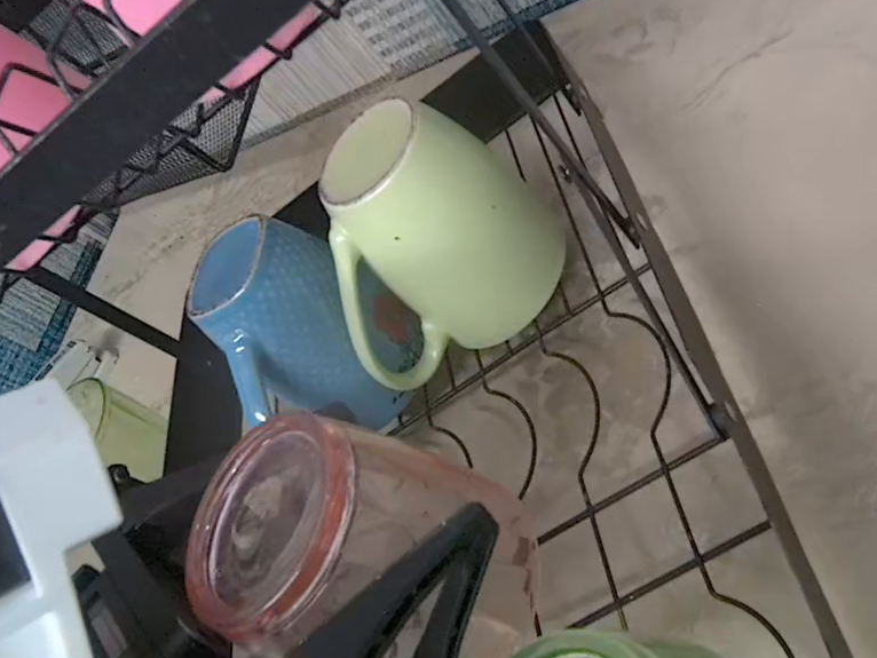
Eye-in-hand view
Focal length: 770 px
What is the distance between the camera and the blue mug at (267, 310) (centimeters)? No need to be exact. Digits only.
=> 35
Before I do anything, I need to know how wide the pale-green mug at (427, 200) is. In centimeters, please. No need to be exact. Digits only.
=> 9
Find the distance between the pale-green mug at (427, 200) and the blue mug at (267, 310). In centimeters, please. No need to be exact. Digits only.
=> 9
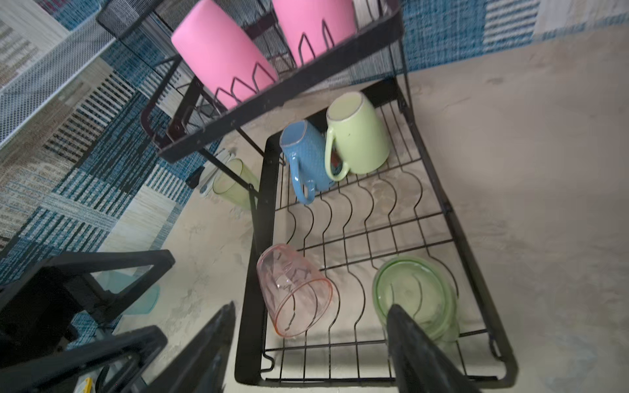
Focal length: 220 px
What is the distance between the camera and the pale-green mug at (357, 133) (centimeters)? No need to be exact. Digits only.
=> 32
Before I do anything, I need to know how wide the blue mug at (302, 142) is. In centimeters, please. No need to be exact. Digits only.
=> 6
Find the distance between the pale-green mug at (357, 133) and the dish rack at (385, 215). In centimeters, please. No need to be exact. Digits only.
=> 12
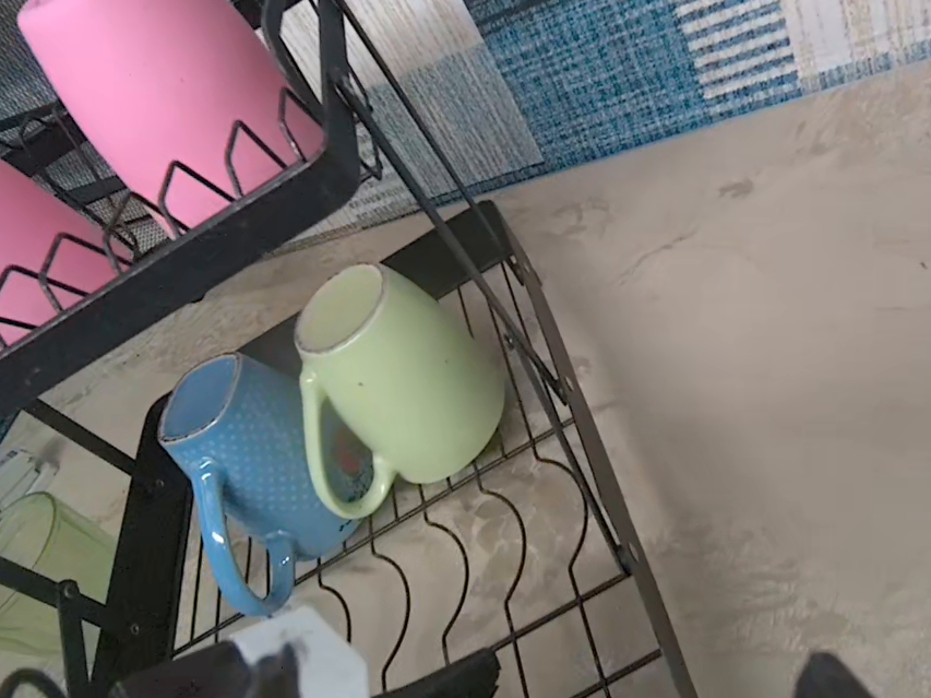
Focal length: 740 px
What is the distance between the camera and the blue mug at (234, 414) (centimeters)? No need to be exact. Digits only.
=> 38
Find the distance between the blue mug at (234, 414) and the dish rack at (496, 559). In centimeters, please. No need to be exact. Digits only.
=> 15
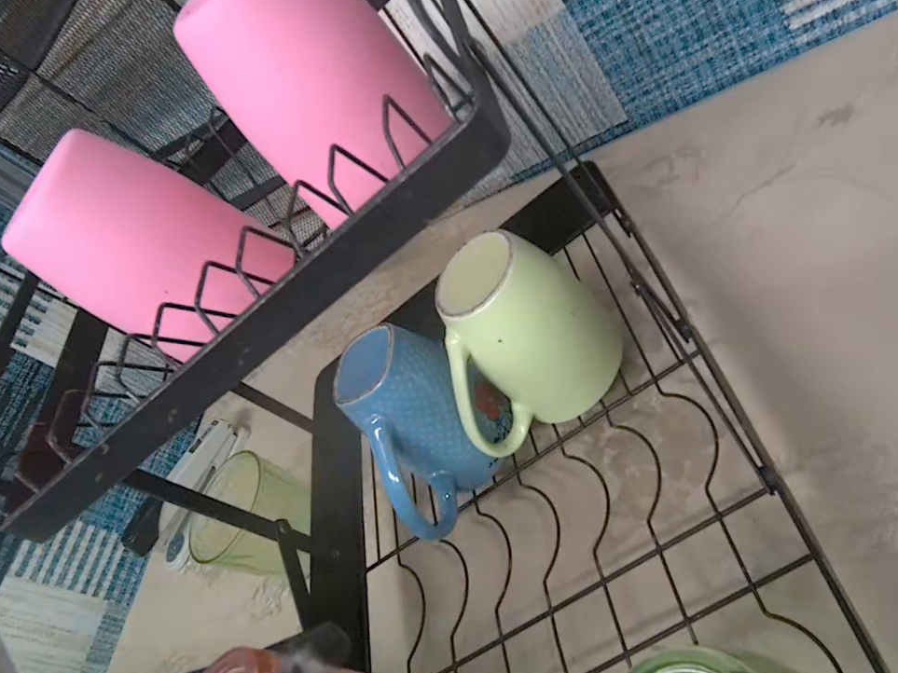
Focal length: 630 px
What is the distance between the camera and the dish rack at (642, 539) (centimeters)? No need to be exact. Digits only.
=> 36
Find the distance between the dish rack at (642, 539) and the blue mug at (393, 379). In centimeters, please. No need to be exact. Digits only.
=> 17
